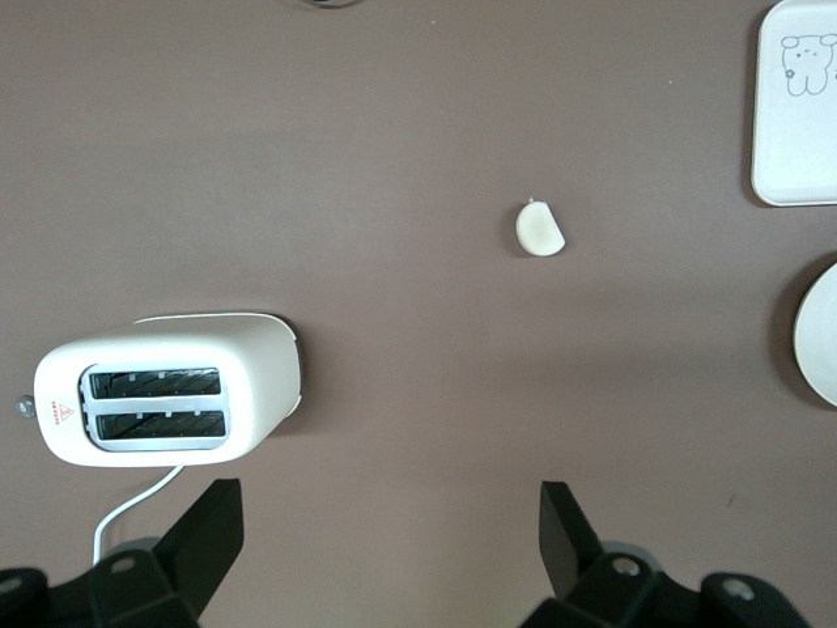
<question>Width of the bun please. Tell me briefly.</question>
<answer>The width of the bun is 4.6 cm.</answer>
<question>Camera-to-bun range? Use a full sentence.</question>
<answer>Relative to the camera, the bun sits at a depth of 57.2 cm.</answer>
